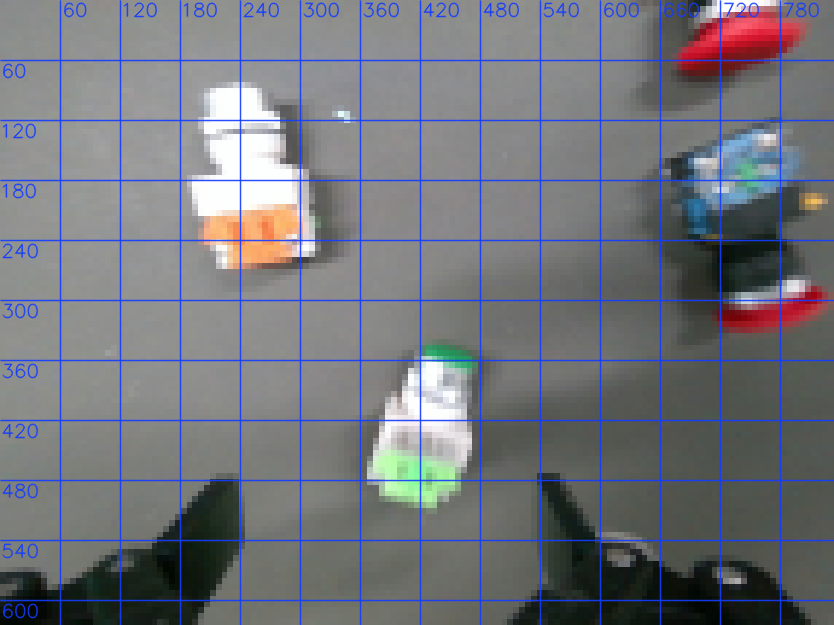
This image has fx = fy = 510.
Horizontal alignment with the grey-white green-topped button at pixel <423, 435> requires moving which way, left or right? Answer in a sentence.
I'm going with right.

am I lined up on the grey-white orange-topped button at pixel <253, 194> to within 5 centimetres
No.

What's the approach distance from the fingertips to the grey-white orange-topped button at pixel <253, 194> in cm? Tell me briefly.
2.9 centimetres more.

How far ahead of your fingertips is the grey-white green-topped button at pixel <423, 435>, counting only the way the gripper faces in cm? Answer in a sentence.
The grey-white green-topped button at pixel <423, 435> is 4.1 centimetres ahead.

